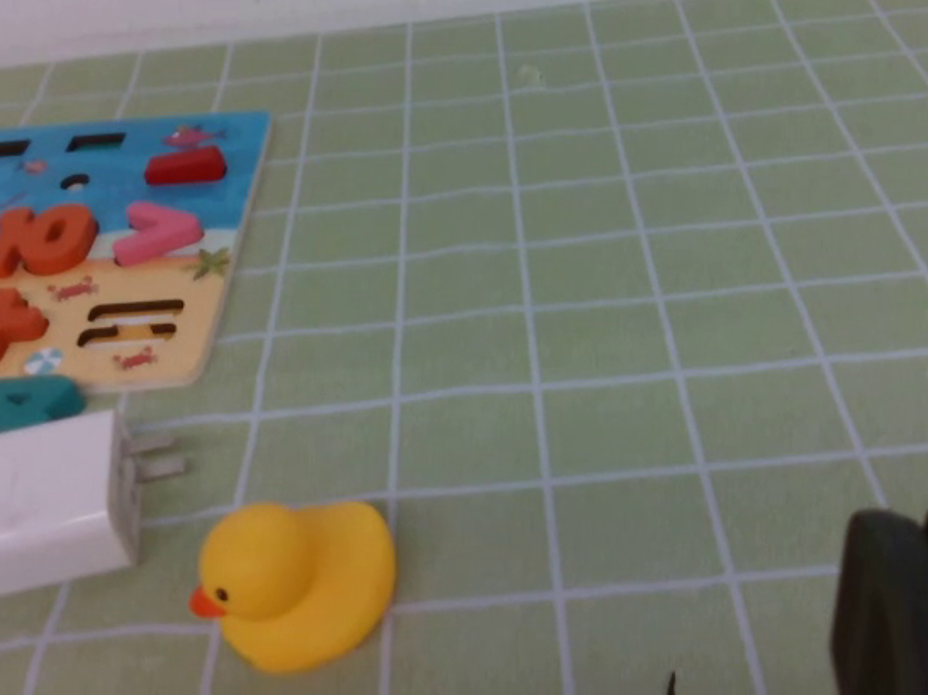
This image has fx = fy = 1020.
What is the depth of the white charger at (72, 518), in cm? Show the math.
Real span: about 4.4 cm
Endpoints: (51, 422), (85, 576)
Apparent span = sqrt((85 - 51)^2 + (576 - 422)^2) = 158 px
Depth = focal length * real span / apparent span = 1020 * 4.4 / 158 = 28.4 cm
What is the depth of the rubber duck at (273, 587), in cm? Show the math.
Real span: about 4.6 cm
Endpoints: (197, 589), (392, 586)
Apparent span = sqrt((392 - 197)^2 + (589 - 586)^2) = 195 px
Depth = focal length * real span / apparent span = 1020 * 4.6 / 195 = 24.1 cm
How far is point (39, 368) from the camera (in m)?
0.331
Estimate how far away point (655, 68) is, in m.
0.437
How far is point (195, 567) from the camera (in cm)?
27.6
